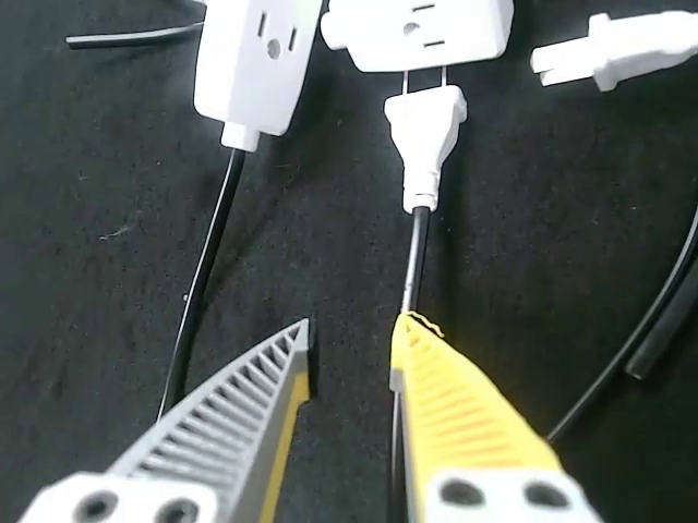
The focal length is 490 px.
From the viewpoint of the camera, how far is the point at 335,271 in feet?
0.543

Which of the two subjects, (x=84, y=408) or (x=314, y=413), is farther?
(x=84, y=408)

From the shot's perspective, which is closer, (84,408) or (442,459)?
(442,459)

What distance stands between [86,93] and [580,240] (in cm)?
21.5

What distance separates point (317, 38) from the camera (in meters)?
0.187

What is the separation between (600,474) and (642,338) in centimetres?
3.7

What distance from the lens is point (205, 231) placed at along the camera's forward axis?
188 mm

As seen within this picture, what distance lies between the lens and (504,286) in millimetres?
146

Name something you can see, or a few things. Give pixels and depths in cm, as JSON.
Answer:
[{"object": "white two-prong plug", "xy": [429, 126], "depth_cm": 15.0}, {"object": "white socket", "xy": [419, 27], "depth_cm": 15.0}, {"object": "loose plug", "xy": [611, 50], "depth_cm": 12.7}]

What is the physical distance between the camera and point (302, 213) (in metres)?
0.175

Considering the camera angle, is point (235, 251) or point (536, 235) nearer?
point (536, 235)

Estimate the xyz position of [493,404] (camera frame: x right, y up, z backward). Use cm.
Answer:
(3.0, -2.9, -9.7)

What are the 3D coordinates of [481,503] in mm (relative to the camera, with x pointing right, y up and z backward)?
(21, -36, -73)

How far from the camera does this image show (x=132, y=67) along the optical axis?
0.220 metres

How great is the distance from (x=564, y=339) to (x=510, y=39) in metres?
0.096

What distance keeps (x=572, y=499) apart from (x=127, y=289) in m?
0.172

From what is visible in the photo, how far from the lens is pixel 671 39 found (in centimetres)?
12.2

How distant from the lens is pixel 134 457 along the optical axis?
0.082 metres
